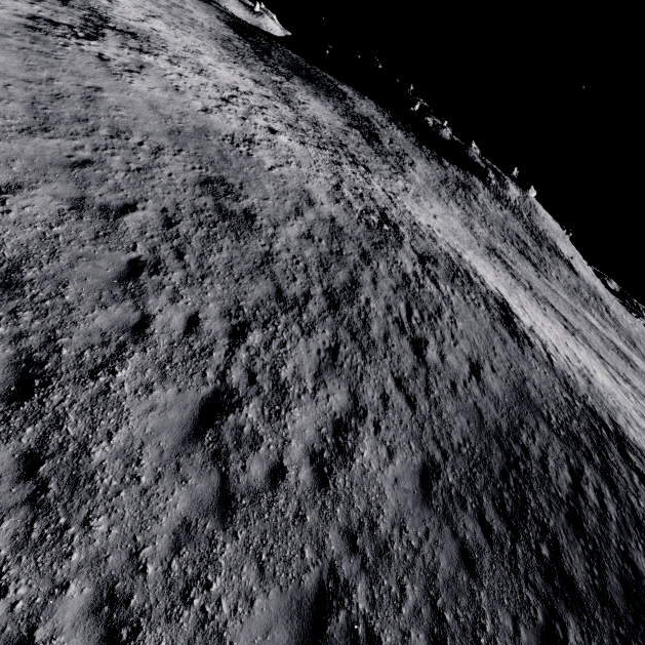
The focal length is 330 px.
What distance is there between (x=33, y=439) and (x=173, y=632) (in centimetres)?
364

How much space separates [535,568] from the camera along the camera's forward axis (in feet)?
27.7

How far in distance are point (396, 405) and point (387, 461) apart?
1.91 metres

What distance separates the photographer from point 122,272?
7.95 meters

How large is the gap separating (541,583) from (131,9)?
36217 mm

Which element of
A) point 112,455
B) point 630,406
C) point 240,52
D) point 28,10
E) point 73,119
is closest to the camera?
point 112,455

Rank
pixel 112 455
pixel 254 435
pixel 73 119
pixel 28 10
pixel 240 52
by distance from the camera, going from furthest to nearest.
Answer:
pixel 240 52, pixel 28 10, pixel 73 119, pixel 254 435, pixel 112 455

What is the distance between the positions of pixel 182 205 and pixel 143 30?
18093 mm

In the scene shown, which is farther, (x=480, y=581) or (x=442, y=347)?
(x=442, y=347)

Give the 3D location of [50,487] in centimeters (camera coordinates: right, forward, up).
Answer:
(-417, 503, -253)

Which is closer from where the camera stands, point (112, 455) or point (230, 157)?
point (112, 455)

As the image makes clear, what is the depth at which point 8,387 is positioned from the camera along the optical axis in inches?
217

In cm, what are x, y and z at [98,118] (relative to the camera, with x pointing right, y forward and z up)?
(-760, 1108, 694)

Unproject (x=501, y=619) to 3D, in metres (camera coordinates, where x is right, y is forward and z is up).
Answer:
(3.89, 7.17, -6.45)

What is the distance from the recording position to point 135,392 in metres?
6.47

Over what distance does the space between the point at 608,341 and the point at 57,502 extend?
54891 millimetres

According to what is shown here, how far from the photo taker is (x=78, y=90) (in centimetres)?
1142

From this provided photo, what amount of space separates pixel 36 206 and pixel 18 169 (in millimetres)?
1317

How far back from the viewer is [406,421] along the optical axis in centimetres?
967

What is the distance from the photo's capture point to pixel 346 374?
9.68 m

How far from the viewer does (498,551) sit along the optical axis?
8.28m

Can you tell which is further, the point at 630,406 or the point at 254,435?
the point at 630,406

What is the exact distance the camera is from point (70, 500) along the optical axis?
505cm
